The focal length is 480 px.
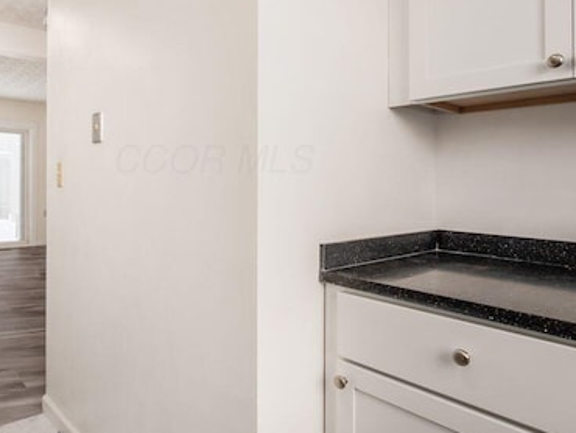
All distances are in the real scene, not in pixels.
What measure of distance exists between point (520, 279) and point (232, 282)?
2.45 feet

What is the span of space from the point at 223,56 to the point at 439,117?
0.89m

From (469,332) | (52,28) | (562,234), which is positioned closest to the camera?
(469,332)

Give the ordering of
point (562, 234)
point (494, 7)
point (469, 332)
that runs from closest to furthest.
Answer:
point (469, 332)
point (494, 7)
point (562, 234)

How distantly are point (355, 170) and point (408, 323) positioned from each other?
1.47ft

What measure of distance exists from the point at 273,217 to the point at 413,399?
1.71ft

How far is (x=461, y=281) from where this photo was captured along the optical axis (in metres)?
1.31

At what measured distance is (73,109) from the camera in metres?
1.98

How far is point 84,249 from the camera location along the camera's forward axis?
1.96 meters

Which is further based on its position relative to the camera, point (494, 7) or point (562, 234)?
point (562, 234)

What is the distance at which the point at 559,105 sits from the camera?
154 centimetres

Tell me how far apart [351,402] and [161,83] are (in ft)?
3.48

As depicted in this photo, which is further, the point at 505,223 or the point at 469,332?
the point at 505,223

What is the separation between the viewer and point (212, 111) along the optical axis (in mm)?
1268

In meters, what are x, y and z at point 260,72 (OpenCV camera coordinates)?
(-0.07, -0.35, 1.13)

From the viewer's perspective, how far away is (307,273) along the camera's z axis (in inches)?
51.6

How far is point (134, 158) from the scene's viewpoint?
5.25 ft

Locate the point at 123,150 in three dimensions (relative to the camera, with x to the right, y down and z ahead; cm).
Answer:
(-60, -24, 166)

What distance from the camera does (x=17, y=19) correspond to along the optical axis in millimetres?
4002

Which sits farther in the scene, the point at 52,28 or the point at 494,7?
the point at 52,28

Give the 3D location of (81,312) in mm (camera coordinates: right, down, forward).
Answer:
(-895, 412, 2009)

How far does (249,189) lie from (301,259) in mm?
242

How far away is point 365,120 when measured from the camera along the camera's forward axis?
1.46 meters
